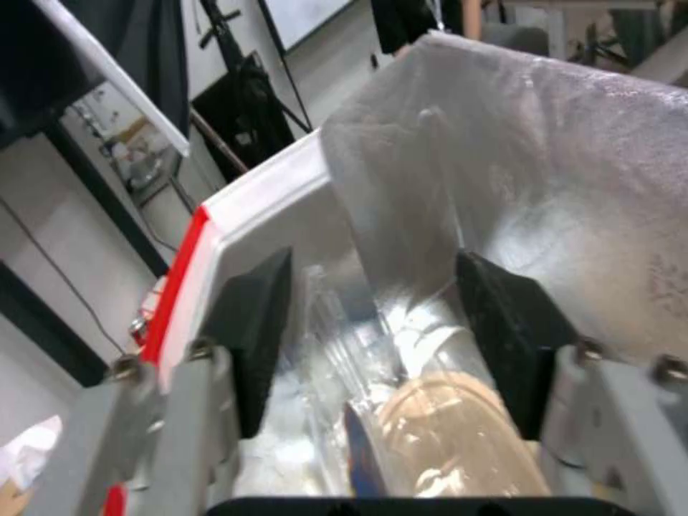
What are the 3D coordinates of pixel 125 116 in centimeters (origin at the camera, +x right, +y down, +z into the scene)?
(-127.3, -61.0, 199.1)

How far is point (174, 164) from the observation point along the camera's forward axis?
65.82 inches

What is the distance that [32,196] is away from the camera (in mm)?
883

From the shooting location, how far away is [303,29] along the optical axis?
2.31 m

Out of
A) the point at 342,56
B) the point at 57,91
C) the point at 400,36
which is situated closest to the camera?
the point at 57,91

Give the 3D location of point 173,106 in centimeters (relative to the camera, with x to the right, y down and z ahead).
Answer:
(-50.9, -33.3, 101.7)

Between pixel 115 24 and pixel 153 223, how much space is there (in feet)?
2.58

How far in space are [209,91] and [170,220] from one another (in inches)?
42.74

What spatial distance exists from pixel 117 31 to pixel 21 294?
0.54 meters

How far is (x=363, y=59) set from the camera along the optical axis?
276.6 cm

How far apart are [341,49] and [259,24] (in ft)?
2.32

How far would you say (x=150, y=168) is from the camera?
1.60 m

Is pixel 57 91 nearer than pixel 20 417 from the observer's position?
No

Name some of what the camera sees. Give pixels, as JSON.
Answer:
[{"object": "takeout container", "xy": [459, 430]}]

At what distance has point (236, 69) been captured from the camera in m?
1.68

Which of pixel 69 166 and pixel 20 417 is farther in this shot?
pixel 69 166

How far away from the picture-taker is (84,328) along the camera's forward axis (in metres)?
0.89

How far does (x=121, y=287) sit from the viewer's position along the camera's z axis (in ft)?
3.56
